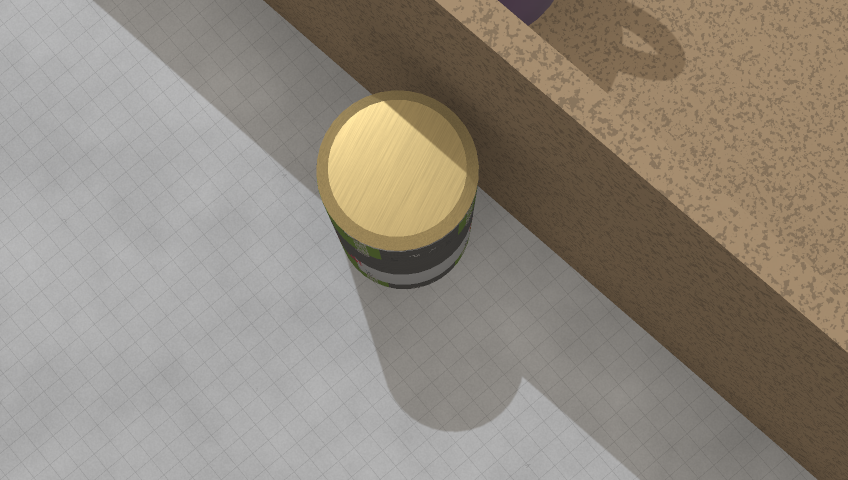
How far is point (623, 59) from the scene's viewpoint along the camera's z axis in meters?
0.665

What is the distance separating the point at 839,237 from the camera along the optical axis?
655 mm

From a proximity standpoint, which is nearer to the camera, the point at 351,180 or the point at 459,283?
the point at 351,180

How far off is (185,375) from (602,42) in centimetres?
21.6

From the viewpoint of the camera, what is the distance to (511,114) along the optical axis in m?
0.496

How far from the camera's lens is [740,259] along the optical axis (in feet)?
1.429

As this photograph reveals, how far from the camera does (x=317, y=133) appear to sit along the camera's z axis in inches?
26.17

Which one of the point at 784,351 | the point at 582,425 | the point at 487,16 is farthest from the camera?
the point at 582,425

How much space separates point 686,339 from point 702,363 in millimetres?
23

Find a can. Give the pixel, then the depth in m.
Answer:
(399,187), 0.526 m

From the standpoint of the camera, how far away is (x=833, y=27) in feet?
2.185

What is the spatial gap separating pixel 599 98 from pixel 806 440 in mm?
206

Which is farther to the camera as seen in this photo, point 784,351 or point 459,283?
point 459,283

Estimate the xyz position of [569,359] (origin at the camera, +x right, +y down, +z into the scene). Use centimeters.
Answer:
(5.8, 4.8, 65.2)

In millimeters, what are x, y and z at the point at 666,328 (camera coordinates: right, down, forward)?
(91, 33, 612)

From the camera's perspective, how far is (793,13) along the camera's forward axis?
2.188ft

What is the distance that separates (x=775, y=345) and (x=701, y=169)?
0.177m

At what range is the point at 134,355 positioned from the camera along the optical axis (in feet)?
2.144
